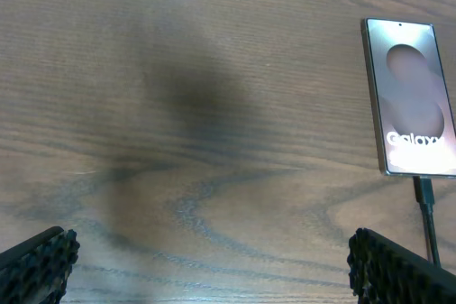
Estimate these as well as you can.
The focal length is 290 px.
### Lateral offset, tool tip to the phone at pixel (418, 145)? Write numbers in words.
One hundred ninety-one millimetres right.

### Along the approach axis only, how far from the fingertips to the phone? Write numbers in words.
One hundred seventy millimetres.

